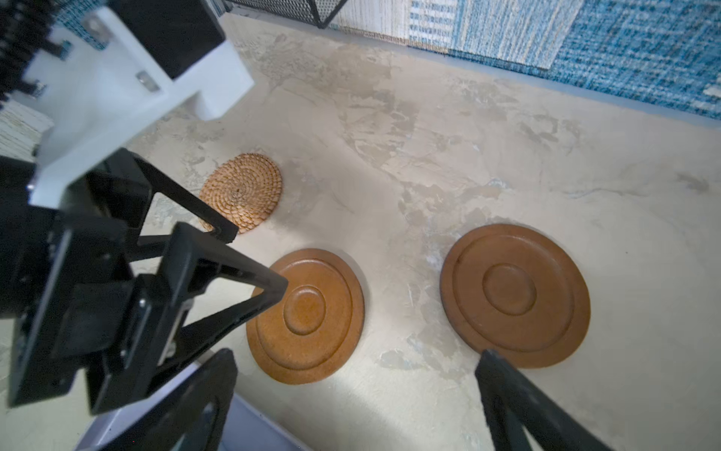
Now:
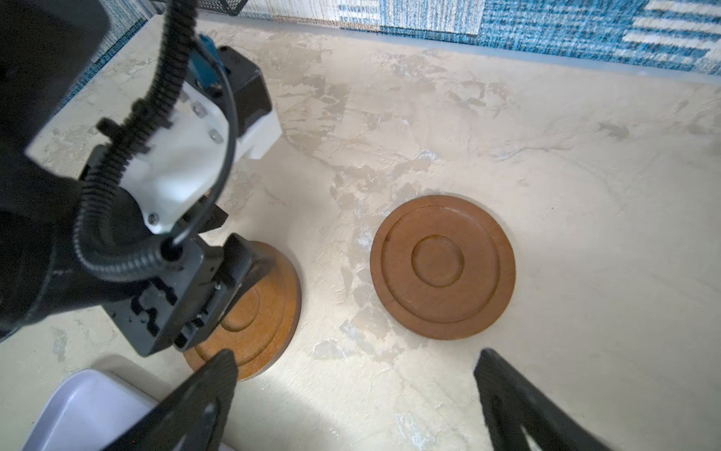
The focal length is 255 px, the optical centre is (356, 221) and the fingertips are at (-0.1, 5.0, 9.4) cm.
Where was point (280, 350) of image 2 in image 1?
[346, 356]
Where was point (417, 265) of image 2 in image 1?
[488, 291]
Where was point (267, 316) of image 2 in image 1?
[332, 325]
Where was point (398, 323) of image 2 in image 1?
[465, 344]
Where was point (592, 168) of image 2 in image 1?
[670, 217]
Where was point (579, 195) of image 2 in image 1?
[656, 243]
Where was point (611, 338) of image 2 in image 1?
[686, 387]
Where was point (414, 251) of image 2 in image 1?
[485, 276]
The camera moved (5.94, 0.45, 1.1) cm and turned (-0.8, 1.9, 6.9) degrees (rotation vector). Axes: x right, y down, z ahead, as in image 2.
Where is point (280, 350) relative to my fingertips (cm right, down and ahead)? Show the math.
Match in image 1: (346, 356)
Lens distortion: small
With the camera's turn undone = (346, 356) rotated by (0.8, -1.9, -6.9) degrees = (354, 352)
Shift in x = 354 - 280 = 74 px
Pixels from centre = 354 - 356 = -2 px
Depth = (focal length * move right - pixels from centre * move ahead) / shift = (255 * 5.94 - (-2) * 1.1) / 74 = (1514.7 - (-2.2)) / 74 = 1516.9 / 74 = 20.5 cm
Right of the camera ≈ -6.1 cm
Down from the camera ≈ 9.7 cm
From the fingertips = (right, down, depth) - fingertips = (-6.1, 9.7, 20.5) - (-0.1, 5.0, 9.4) = (-6.0, 4.7, 11.1) cm
Is that point where the fingertips would close? no
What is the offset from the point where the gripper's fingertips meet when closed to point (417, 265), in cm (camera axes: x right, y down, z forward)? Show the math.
Match in image 1: (488, 291)
Lens distortion: small
With the camera's turn undone = (488, 291) rotated by (0.8, -1.9, -6.9) degrees = (484, 271)
Shift in x = 484 - 417 = 67 px
Pixels from centre = 484 - 356 = 128 px
Depth = (focal length * move right - pixels from centre * move ahead) / shift = (255 * 5.94 - 128 * 1.1) / 67 = (1514.7 - 140.8) / 67 = 1373.9 / 67 = 20.5 cm
Right of the camera ≈ 4.9 cm
Down from the camera ≈ 3.3 cm
From the fingertips = (right, down, depth) - fingertips = (4.9, 3.3, 20.5) - (-0.1, 5.0, 9.4) = (5.0, -1.7, 11.1) cm
Is that point where the fingertips would close? no
